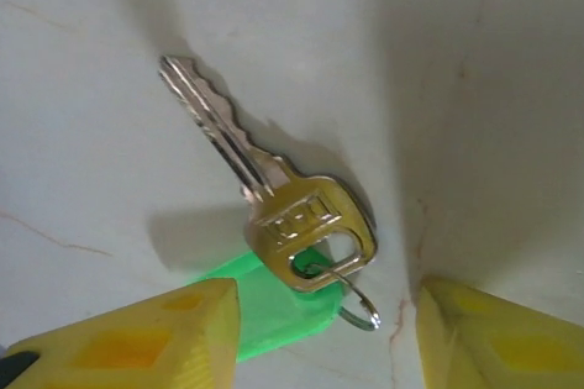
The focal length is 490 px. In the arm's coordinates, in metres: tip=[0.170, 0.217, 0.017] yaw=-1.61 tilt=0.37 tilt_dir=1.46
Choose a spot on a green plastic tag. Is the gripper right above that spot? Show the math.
Green plastic tag: at (280, 311)
Going straight down, the gripper lands at: (333, 293)
Offset right in the picture ≈ -0.012 m
Offset up in the picture ≈ -0.009 m
Picture right, in the arm's axes = (cos(yaw), sin(yaw)) = (cos(-1.61), sin(-1.61)) = (-0.039, -0.999)
Picture up, in the arm's axes = (-sin(yaw), cos(yaw)) = (0.999, -0.039)
Move = offset right × picture right + offset up × picture up = -0.012 × (-0.039, -0.999) + (-0.009) × (0.999, -0.039) = (-0.009, 0.012) m
Target = tip + move = (0.170, 0.217) + (-0.009, 0.012) = (0.161, 0.229) m
Length of the move = √((-0.009)² + 0.012²) = 0.015 m
Lined up (within 0.02 m)? 0.015 < 0.02, so yes
